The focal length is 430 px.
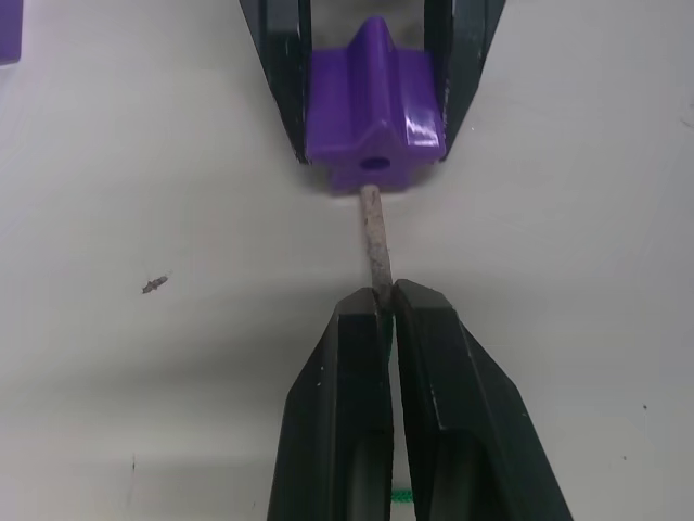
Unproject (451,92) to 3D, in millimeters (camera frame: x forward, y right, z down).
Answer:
(92, 23, -36)

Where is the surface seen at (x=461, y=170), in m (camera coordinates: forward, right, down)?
(0.114, 0.031, -0.024)

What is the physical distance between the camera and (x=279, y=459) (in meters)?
0.059

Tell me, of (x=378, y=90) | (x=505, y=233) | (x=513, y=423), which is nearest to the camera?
(x=513, y=423)

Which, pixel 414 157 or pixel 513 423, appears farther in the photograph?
pixel 414 157

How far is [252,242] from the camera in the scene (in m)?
0.114

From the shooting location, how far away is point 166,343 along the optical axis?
10.9cm

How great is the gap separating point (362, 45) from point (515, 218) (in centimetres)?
5.7

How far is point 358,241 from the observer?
0.367ft

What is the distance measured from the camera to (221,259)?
0.114 meters

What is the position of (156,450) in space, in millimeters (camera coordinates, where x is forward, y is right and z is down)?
(102, -46, 46)

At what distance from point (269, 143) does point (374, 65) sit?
0.139 feet

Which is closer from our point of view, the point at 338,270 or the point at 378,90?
the point at 378,90

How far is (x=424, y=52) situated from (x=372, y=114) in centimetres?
2.4

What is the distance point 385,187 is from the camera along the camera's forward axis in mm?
111

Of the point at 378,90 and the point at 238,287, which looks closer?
the point at 378,90

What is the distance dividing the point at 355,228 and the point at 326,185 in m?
0.015

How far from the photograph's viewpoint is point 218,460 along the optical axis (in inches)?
3.87

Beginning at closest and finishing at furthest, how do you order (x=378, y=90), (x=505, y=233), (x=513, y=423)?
(x=513, y=423) → (x=378, y=90) → (x=505, y=233)

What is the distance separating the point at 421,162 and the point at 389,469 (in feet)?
0.217

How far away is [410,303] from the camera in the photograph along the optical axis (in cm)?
8.3

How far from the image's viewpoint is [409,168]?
0.103 metres
